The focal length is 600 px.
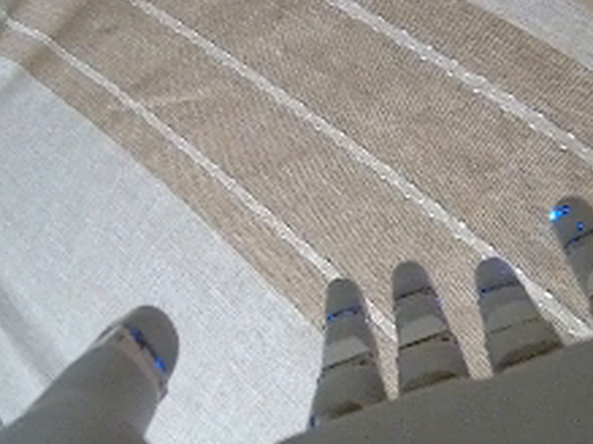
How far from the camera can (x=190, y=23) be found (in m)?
0.73

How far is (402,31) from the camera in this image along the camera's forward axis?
57.7 cm

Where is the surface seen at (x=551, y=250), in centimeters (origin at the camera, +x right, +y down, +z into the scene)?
(21.0, 2.2, 49.0)

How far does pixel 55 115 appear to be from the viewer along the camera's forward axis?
865 millimetres

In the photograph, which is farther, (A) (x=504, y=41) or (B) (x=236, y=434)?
(B) (x=236, y=434)

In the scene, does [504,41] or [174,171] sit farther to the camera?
[174,171]

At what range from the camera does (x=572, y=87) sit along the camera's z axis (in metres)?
0.49

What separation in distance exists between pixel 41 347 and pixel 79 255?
142 millimetres

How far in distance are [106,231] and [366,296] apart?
382 millimetres

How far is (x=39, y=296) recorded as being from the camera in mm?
863

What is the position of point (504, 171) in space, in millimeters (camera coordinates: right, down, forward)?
(181, -39, 516)

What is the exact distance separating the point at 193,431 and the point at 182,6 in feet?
1.53

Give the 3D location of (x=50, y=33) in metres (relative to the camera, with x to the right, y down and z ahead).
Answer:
(-0.356, -0.250, 0.888)

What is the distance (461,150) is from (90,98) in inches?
20.61

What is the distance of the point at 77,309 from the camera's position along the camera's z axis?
32.14 inches

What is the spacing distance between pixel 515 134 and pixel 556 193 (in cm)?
5.9

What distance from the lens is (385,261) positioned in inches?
22.52

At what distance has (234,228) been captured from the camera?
2.219 feet

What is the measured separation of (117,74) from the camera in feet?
2.62

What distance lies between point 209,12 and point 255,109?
5.32 inches
